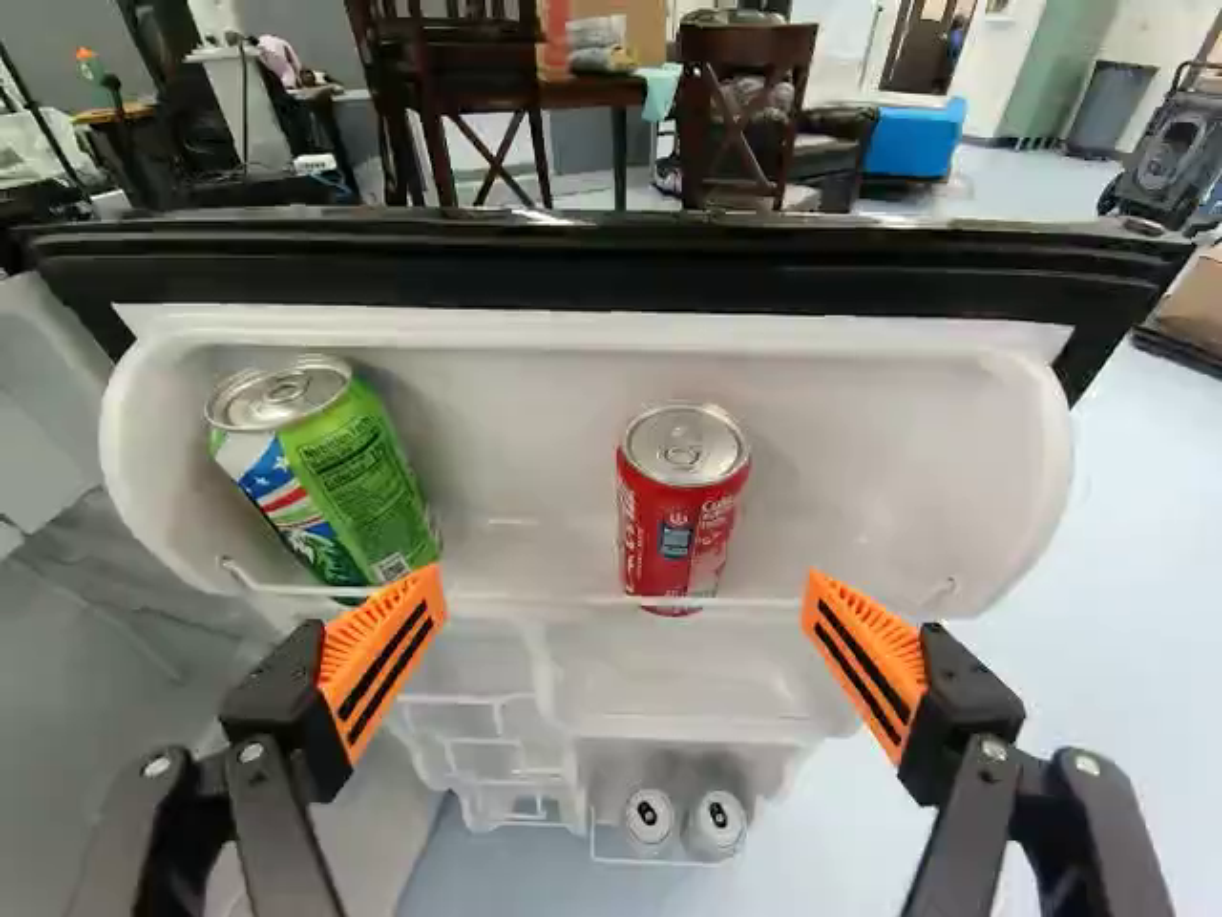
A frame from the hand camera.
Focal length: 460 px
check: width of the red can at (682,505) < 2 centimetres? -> nope
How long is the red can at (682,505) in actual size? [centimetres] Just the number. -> 9
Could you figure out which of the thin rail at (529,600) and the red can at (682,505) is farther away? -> thin rail
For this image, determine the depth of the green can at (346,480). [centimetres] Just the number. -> 19
